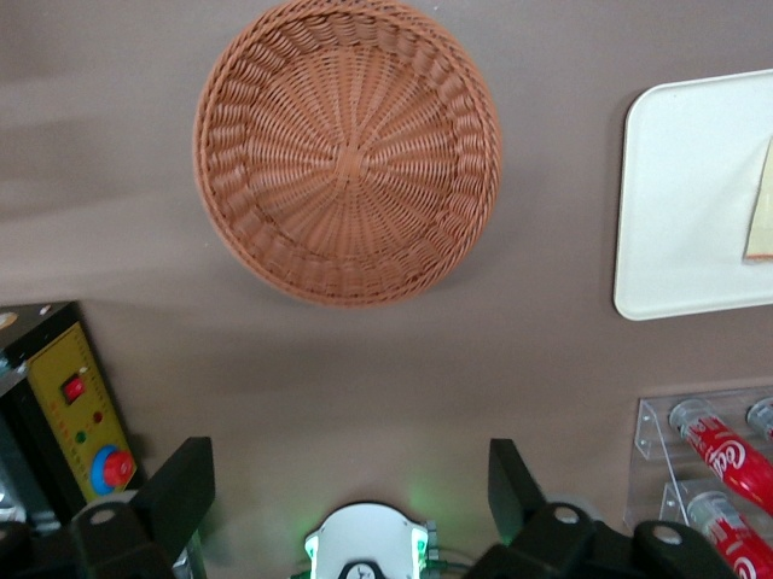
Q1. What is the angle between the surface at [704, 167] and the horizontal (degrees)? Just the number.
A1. 0

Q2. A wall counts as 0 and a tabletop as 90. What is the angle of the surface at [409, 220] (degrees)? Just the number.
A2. 89

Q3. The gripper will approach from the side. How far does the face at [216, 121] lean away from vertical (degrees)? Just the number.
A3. 31

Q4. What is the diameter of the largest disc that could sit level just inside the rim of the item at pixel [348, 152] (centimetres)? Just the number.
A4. 27.4

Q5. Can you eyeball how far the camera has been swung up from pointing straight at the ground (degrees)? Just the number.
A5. 23

